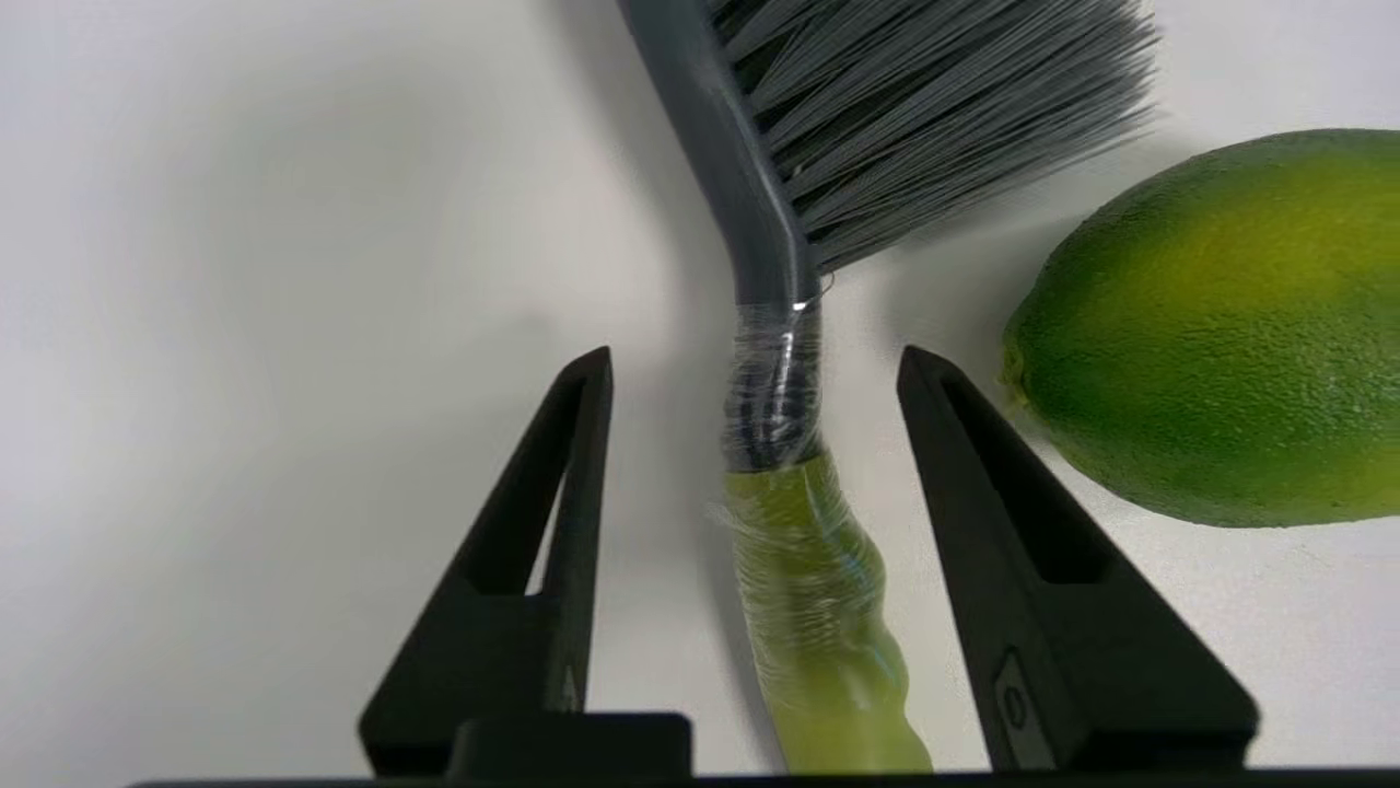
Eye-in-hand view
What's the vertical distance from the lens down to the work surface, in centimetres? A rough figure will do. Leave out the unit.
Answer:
16
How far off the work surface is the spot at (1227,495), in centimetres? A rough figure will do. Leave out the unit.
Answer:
5
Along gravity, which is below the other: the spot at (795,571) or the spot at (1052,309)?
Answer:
spot at (795,571)
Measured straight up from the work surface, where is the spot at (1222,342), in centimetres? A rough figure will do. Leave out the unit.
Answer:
6
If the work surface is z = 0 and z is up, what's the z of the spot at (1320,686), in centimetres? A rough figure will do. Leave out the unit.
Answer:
0
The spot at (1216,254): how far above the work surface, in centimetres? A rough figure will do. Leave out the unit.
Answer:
6
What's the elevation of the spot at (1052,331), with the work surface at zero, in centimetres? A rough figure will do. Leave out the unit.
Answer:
4
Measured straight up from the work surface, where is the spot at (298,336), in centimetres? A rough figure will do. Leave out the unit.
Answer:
0
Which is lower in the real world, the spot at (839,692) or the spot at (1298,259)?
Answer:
spot at (839,692)
